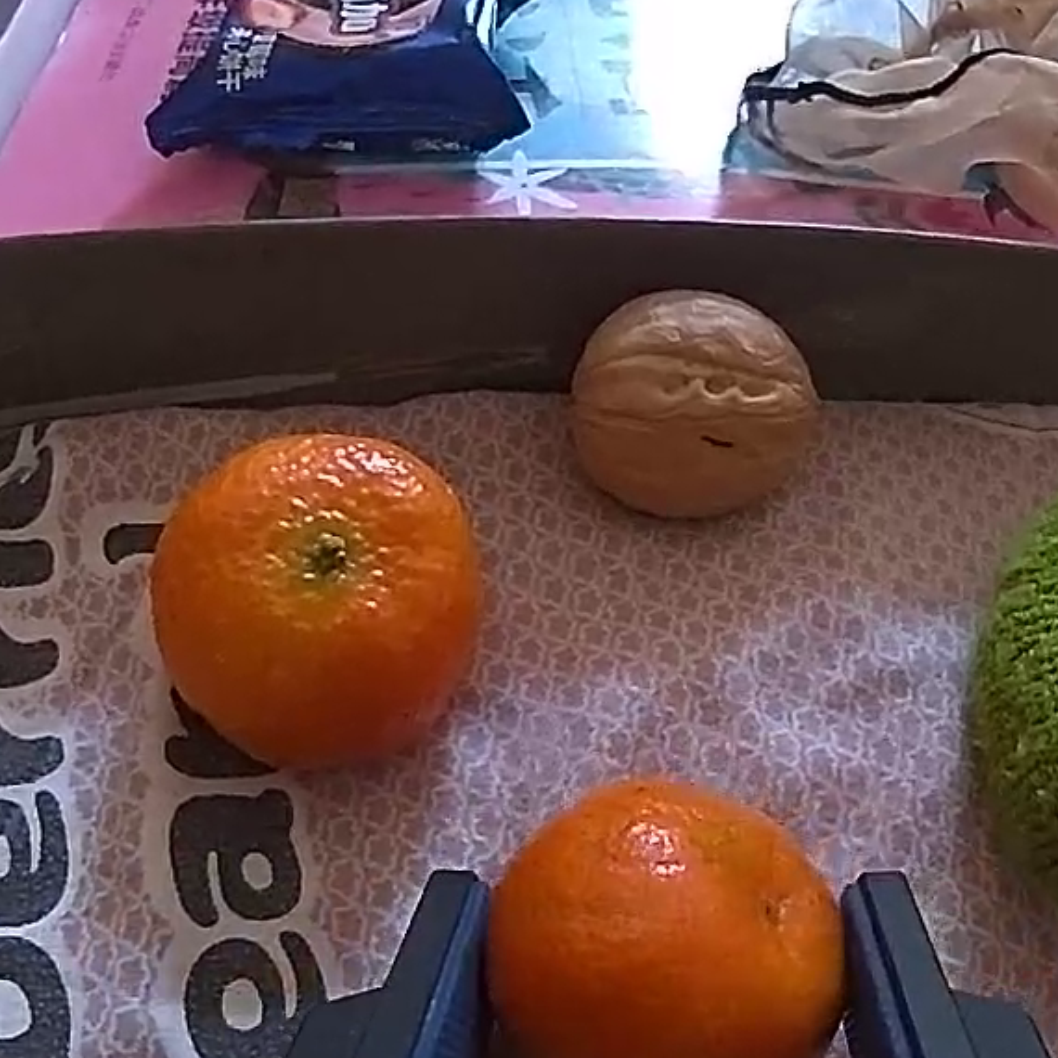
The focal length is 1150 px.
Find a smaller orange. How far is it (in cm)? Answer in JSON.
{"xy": [320, 572], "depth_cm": 12.1}
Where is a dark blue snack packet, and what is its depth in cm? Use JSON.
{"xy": [349, 52], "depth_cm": 17.5}
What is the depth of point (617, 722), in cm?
14.3
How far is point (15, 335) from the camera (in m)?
0.14
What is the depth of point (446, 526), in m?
0.13
